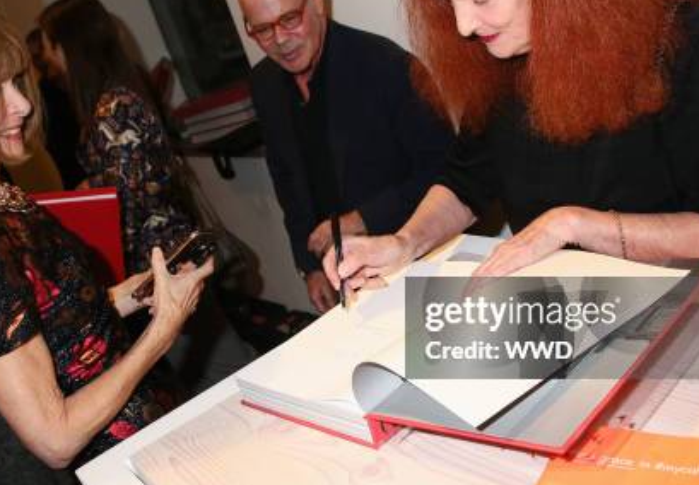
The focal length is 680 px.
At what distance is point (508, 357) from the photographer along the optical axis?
0.75m

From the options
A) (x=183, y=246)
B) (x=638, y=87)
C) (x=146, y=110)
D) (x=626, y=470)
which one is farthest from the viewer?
(x=146, y=110)

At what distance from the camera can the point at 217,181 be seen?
3.71 m

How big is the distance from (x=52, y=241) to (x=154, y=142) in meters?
0.90

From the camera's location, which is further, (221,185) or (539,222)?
(221,185)

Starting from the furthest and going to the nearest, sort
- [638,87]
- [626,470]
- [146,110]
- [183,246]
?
[146,110] → [183,246] → [638,87] → [626,470]

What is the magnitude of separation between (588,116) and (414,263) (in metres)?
0.37

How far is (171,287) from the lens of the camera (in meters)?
1.38

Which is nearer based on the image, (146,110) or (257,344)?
(146,110)

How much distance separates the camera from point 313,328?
41.0 inches

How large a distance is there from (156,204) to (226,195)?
1.58 m

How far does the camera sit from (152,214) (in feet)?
6.90

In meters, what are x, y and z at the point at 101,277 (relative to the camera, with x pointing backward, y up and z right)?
(-1.70, -0.09, -0.63)

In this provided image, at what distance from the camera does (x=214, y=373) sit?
96.1 inches

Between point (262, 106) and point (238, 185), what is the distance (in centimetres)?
133

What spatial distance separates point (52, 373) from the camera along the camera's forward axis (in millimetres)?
1136

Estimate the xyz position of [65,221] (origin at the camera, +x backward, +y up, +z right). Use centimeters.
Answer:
(-153, 5, -66)

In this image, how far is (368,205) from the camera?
78.8 inches

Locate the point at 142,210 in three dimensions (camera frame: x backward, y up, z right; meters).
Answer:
(-2.09, 0.10, -0.65)

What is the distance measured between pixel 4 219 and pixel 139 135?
36.7 inches

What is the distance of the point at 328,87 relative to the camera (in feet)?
6.67

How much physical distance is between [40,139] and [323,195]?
90cm

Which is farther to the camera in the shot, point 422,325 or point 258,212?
point 258,212
